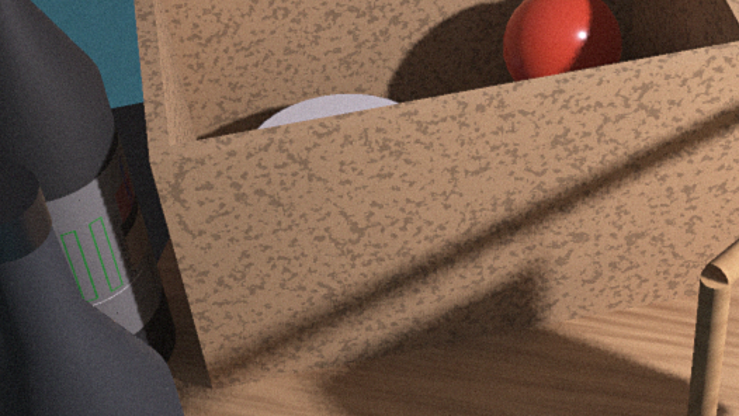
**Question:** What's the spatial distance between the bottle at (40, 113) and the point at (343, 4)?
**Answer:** Somewhere around 10.1 in.

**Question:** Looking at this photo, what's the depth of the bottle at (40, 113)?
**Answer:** 26.8 in.

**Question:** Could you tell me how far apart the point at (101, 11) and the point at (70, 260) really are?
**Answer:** That's roughly 57.6 in.

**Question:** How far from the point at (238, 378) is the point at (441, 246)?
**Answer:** It comes to 5.4 in.

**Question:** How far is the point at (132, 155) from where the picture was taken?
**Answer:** 37.6 in or so.

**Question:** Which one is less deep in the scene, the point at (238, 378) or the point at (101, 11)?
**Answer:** That's the point at (238, 378).

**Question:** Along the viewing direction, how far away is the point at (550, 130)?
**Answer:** Its depth is about 28.4 in.

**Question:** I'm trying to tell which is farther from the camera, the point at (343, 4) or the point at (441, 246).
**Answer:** The point at (343, 4) is farther.

